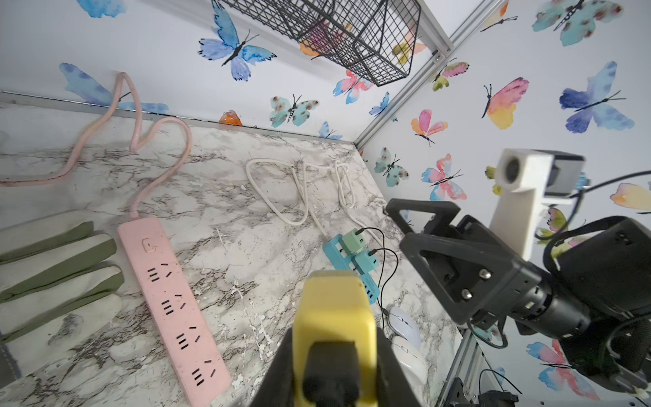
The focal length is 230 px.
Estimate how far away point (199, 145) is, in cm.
44.7
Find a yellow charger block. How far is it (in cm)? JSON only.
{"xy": [333, 314], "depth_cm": 7.0}
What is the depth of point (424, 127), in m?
0.782
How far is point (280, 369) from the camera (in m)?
0.066
